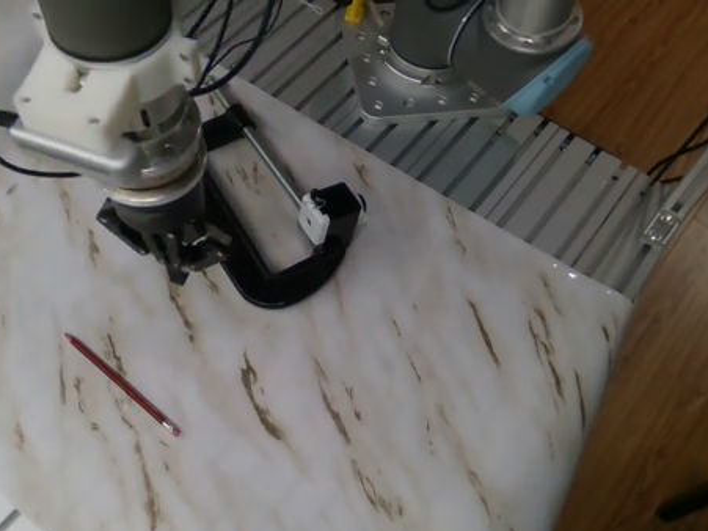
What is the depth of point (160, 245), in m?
0.639
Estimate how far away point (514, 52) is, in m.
0.841
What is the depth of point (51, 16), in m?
0.409
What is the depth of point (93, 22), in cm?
40.2
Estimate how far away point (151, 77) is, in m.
0.448
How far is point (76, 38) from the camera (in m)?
0.414
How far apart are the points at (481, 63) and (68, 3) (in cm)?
63.2
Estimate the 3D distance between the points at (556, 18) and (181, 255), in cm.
49.6
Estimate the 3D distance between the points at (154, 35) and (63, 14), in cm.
5.3
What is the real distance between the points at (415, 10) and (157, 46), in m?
0.587
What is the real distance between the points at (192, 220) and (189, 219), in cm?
1.1
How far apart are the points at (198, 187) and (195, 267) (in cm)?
9.9
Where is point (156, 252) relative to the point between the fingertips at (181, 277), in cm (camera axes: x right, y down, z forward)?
-1.5, -2.2, -5.0
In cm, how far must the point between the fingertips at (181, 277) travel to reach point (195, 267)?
5.8
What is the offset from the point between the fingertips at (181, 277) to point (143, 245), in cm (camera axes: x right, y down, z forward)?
-2.7, -2.8, -4.8
